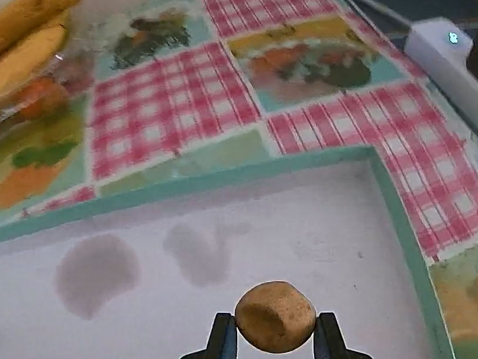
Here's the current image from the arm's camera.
real distance the white power strip at (468, 76) to the small brown fruit at (274, 316) (cm): 23.5
the small brown fruit at (274, 316)/the white power strip at (468, 76) closer to camera: small brown fruit
the small brown fruit at (274, 316) grasp width (cm): 2.5
